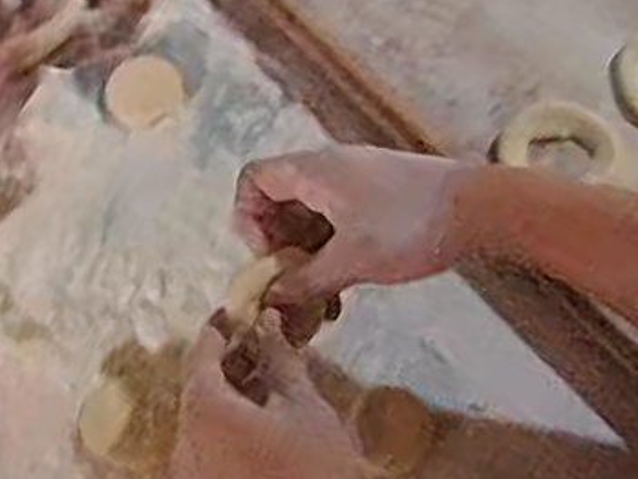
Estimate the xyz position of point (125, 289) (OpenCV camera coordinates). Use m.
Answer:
(-0.112, 0.029, 0.621)

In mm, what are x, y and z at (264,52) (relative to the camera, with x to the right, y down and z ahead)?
(-35, -121, 697)

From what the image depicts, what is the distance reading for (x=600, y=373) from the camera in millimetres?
580

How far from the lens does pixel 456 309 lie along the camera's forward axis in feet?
2.041

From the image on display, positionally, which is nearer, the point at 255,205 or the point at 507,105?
the point at 255,205

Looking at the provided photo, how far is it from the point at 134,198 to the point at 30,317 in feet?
0.325

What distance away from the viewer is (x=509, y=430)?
0.581m

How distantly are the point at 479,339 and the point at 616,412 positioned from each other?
0.086m

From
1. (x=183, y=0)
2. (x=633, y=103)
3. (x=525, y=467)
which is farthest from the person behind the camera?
(x=183, y=0)

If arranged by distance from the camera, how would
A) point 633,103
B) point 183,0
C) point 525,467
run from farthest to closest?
point 183,0 → point 633,103 → point 525,467

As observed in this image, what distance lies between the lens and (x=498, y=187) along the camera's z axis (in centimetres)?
49.5

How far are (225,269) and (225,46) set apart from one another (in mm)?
163

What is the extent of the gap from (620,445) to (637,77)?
8.62 inches

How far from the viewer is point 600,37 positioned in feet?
2.145

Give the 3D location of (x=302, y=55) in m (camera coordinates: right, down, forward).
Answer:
(-0.010, -0.116, 0.682)

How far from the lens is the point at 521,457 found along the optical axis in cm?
57.5

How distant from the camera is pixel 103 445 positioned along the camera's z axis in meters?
0.573

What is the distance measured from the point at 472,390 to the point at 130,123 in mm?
273

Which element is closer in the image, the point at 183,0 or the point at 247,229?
the point at 247,229

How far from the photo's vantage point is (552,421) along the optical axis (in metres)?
0.584

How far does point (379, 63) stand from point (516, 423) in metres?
0.235

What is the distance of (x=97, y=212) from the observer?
64.6 cm
